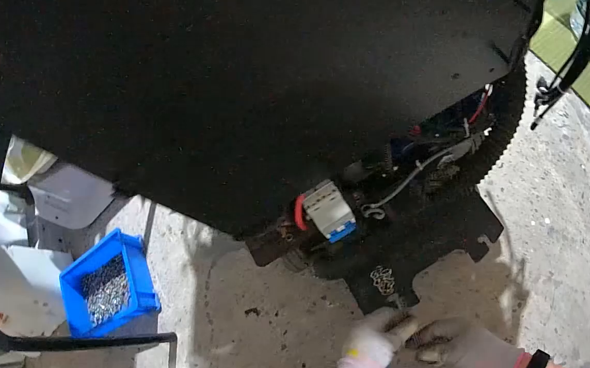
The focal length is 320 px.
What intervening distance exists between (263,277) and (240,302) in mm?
70

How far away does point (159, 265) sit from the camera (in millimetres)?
678

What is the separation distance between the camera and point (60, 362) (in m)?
0.688

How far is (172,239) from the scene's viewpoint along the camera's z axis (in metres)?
0.693

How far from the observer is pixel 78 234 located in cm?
75.9

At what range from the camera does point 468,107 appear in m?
0.378

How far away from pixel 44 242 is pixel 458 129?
1055 millimetres

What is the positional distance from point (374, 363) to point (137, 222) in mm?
667

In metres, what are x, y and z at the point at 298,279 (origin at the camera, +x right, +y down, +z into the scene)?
(0.005, 0.175, 0.566)

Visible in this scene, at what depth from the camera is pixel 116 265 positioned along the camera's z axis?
27.45 inches

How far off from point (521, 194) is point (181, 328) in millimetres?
752

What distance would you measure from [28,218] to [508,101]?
3.827 feet

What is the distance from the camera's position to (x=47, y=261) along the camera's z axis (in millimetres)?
697

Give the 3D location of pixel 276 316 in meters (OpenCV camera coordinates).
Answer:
(-0.036, 0.244, 0.554)

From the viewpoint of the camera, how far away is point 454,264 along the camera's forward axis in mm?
487

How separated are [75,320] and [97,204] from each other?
321mm

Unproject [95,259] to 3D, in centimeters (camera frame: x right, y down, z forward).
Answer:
(-52.0, 17.8, 69.6)

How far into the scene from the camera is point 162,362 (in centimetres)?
59.1
